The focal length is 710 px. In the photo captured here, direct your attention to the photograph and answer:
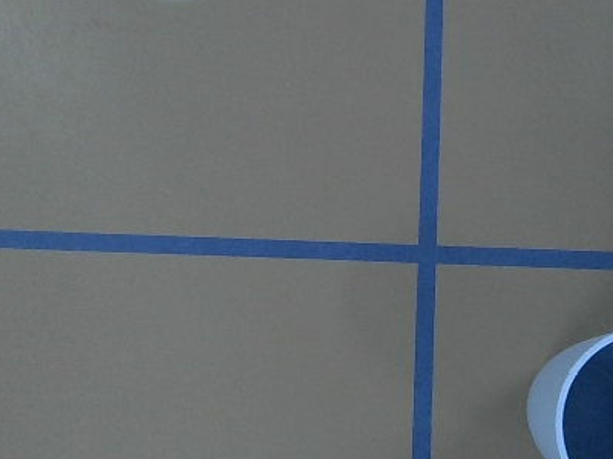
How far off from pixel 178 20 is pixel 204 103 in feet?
0.16

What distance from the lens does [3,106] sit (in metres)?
0.41

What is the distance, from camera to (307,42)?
403 millimetres

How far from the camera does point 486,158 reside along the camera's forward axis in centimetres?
38.6

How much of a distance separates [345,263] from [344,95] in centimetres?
9.3

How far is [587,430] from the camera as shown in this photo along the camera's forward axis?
35.8 cm

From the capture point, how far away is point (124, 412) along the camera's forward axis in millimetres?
379

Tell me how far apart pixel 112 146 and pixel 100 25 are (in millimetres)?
69

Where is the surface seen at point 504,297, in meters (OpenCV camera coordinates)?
(0.106, 0.036, 0.373)

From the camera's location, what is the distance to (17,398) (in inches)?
15.12

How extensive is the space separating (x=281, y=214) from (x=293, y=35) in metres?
0.10

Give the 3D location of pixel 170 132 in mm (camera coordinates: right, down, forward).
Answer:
(-73, -53, 400)

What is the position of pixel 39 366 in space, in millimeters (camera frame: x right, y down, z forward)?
(-140, 72, 386)

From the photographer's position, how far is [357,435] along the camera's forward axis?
36.8cm

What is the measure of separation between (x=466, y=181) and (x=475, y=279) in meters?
0.05

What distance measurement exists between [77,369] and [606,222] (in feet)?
0.96

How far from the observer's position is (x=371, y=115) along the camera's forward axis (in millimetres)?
394

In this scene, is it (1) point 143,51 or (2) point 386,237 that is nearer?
(2) point 386,237

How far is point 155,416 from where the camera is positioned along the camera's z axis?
377mm
